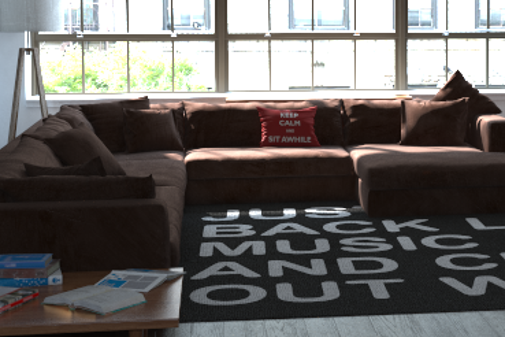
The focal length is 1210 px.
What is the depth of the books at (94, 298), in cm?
474.3
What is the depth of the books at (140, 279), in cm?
510.8
